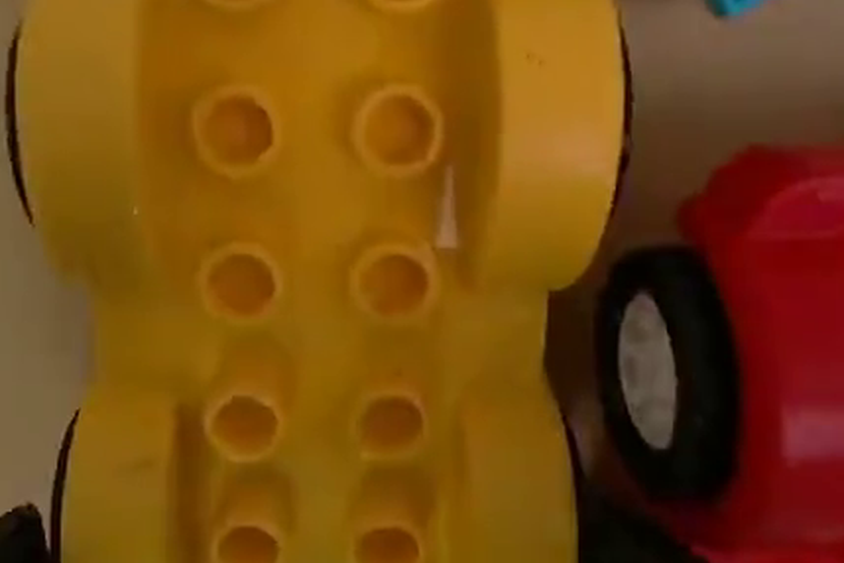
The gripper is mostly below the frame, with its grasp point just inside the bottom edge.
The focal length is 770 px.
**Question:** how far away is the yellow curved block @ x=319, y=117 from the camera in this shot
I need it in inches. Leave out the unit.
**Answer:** 3.1

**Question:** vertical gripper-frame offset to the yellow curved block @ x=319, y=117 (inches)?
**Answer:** up by 2.0

